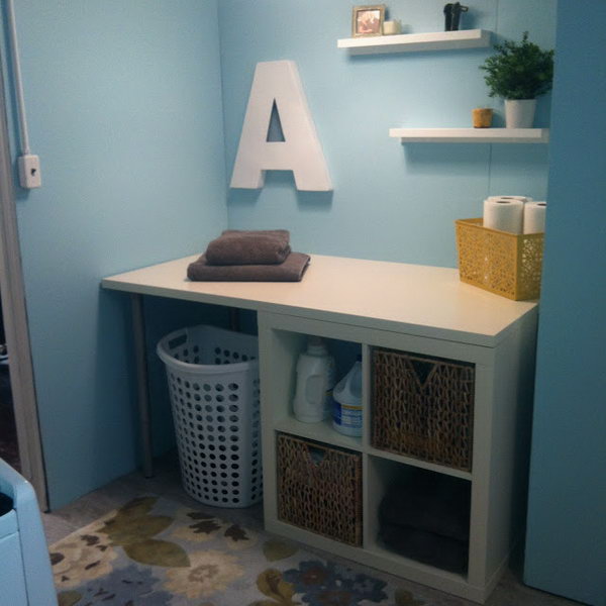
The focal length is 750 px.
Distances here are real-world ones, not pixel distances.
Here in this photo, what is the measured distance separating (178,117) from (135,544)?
145cm

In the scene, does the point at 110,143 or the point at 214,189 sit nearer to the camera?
the point at 110,143

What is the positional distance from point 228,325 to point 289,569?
1108 millimetres

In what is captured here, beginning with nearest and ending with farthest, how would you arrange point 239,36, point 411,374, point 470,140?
point 411,374
point 470,140
point 239,36

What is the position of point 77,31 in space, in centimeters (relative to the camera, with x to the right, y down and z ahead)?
(-68, -82, 226)

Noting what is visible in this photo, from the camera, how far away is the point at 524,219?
2045 millimetres

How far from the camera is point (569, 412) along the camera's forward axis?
1.82m

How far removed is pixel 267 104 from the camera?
269 centimetres

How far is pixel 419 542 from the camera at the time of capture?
2016 mm

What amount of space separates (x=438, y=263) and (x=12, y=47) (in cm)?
144

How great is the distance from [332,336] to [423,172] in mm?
764

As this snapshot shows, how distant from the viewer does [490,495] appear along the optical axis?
6.13 ft

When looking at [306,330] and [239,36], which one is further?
[239,36]

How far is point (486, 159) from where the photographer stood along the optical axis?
7.63 feet

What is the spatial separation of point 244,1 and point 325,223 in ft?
2.79

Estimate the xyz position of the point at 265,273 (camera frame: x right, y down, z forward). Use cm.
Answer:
(-12, -9, 230)

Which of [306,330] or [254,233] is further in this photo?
[254,233]

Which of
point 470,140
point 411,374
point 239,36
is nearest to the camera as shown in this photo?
point 411,374

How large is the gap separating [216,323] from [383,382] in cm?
113

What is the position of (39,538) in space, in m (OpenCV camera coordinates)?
(-0.38, 0.34, 1.08)

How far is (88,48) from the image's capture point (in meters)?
2.30

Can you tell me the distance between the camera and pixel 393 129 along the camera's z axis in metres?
2.39

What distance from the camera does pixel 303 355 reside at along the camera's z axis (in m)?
2.21
